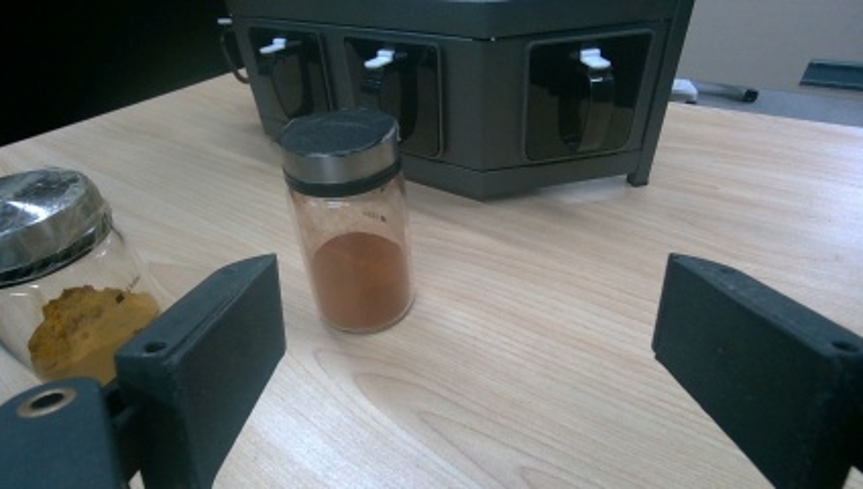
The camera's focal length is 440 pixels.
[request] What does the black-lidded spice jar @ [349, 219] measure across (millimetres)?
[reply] 63mm
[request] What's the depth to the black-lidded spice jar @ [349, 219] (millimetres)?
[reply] 236mm
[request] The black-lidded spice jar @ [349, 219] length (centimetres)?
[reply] 13.5cm
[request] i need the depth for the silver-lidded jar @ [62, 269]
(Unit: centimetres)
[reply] 19.5cm
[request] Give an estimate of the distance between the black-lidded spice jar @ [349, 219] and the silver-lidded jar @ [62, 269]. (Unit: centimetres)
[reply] 12.9cm
